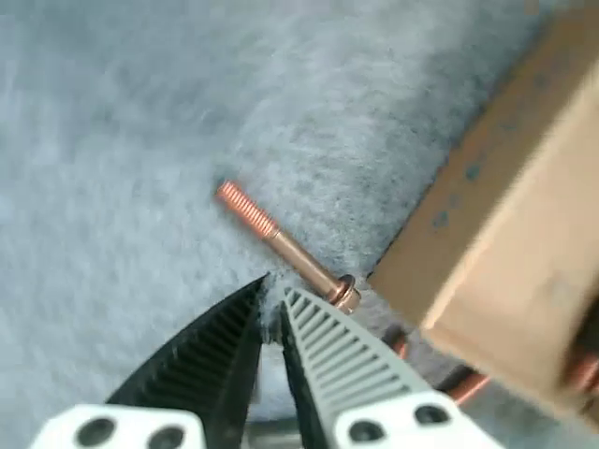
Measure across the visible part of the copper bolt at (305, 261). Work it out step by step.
Physical size ~ 7.6 cm
Endpoints: (217, 191), (357, 303)
Size in pixels = sqrt((357 - 217)**2 + (303 - 191)**2) = 179 px
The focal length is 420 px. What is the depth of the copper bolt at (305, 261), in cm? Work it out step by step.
Distance = focal length * physical size / size in pixels = 420 * 7.6 / 179 = 17.8 cm
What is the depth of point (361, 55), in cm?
17.5
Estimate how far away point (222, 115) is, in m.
0.17
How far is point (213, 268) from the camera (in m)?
0.18
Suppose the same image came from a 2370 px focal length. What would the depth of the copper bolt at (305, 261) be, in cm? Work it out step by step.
Distance = focal length * physical size / size in pixels = 2370 * 7.6 / 179 = 100.6 cm
